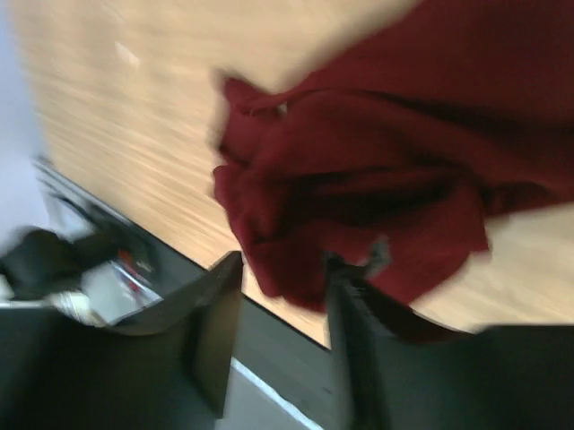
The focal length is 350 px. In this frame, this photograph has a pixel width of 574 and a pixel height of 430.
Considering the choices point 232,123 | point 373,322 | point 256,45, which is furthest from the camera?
point 232,123

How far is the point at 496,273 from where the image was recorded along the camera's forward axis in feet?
0.685

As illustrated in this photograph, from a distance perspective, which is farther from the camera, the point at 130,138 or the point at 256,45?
the point at 130,138

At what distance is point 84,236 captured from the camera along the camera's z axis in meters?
0.518

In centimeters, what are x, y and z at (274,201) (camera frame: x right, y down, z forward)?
(-0.8, -0.8, 20.5)

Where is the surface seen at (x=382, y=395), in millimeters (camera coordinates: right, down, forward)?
(16, 31, 60)

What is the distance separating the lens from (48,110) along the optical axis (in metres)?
0.611

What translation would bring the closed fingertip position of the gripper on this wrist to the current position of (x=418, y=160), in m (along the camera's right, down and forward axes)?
(0.076, -0.048, 0.047)

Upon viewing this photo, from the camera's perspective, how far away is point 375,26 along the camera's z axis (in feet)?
0.677

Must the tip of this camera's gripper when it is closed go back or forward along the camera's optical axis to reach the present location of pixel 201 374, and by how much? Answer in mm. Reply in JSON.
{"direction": "back", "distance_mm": 75}

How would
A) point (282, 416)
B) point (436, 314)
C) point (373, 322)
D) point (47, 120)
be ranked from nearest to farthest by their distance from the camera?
point (373, 322)
point (436, 314)
point (282, 416)
point (47, 120)

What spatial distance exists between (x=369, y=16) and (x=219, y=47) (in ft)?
0.458

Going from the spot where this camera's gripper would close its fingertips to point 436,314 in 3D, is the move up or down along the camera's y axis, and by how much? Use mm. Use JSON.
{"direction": "down", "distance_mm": 52}

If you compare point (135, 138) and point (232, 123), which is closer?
point (232, 123)

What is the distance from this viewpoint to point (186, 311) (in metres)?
0.080

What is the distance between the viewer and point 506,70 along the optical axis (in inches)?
6.38

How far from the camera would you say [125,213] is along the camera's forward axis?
54.2cm

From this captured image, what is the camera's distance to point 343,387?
0.092 metres

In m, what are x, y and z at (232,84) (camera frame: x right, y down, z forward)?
(-0.047, -0.109, 0.293)

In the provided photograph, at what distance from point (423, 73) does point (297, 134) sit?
0.075m

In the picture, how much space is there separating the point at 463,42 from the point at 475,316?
0.541 ft

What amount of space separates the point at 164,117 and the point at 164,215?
13.4cm

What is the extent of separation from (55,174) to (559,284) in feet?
2.627

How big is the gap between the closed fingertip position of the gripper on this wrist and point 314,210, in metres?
0.064

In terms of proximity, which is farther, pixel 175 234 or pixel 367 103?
pixel 175 234

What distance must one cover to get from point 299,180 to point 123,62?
316 millimetres

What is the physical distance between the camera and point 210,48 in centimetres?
30.2
